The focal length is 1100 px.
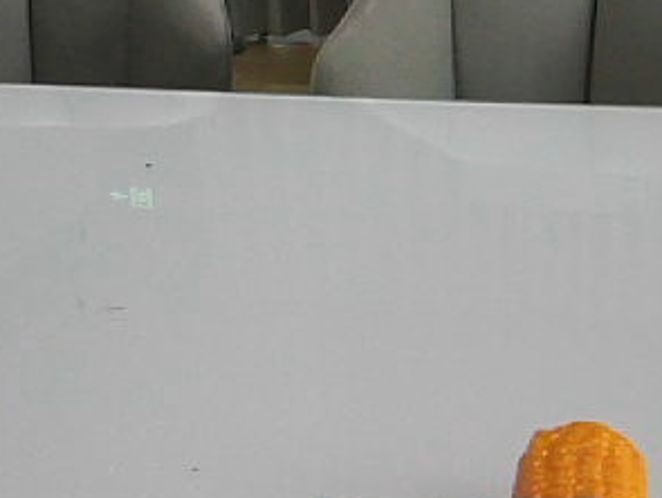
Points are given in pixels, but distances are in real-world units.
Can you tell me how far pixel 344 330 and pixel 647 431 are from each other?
0.537 ft

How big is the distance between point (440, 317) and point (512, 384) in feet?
0.24

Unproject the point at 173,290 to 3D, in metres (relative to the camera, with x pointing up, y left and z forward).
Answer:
(-0.022, 0.083, 0.603)

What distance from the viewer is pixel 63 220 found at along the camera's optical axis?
700 mm

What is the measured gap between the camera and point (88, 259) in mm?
645

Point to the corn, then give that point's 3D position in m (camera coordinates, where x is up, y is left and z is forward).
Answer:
[586, 474], at (-0.075, -0.084, 0.357)

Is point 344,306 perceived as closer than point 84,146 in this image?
Yes

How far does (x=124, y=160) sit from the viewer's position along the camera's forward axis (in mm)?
797

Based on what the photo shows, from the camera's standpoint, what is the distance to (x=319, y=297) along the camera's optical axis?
0.59m

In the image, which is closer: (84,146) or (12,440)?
(12,440)

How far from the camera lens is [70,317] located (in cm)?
57.7

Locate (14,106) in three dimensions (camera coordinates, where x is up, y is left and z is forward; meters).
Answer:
(0.113, 0.251, 0.925)

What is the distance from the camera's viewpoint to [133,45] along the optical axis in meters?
1.21

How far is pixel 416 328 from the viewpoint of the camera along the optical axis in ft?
1.80

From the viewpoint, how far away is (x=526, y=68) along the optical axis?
1.05 meters

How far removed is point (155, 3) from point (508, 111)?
45.5cm

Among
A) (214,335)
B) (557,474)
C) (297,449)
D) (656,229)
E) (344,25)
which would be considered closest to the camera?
(557,474)

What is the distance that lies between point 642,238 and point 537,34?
454 mm
